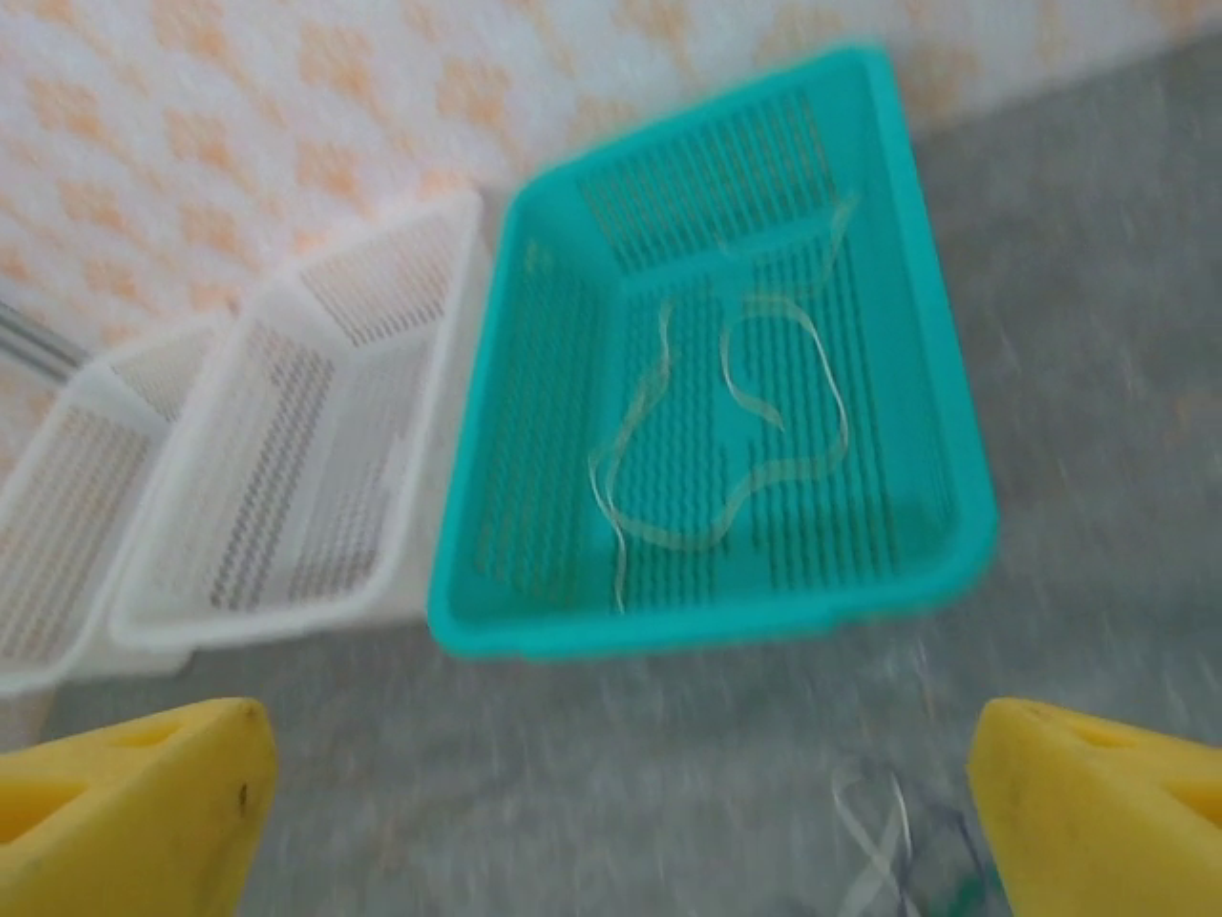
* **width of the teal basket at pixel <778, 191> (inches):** 10
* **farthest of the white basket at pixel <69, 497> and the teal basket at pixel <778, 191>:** white basket
